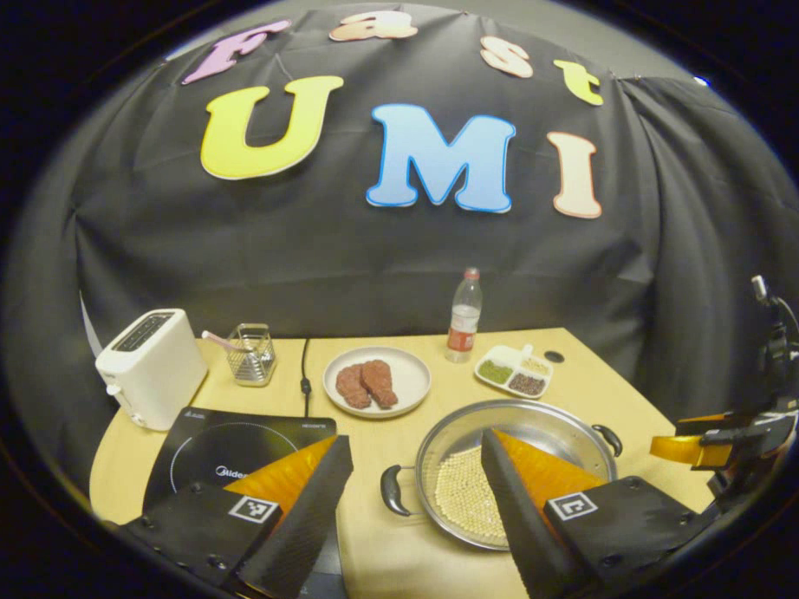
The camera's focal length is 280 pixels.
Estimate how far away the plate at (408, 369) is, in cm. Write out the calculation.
Real size ≈ 20.9 cm
Edges: (323, 382), (430, 382)
Size in pixels = 430 - 323 = 107 px
Depth = focal length * real size / size in pixels = 280 * 20.9 / 107 = 54.7 cm
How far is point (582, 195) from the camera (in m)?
0.598
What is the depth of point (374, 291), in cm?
65.8
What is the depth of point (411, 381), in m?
0.533
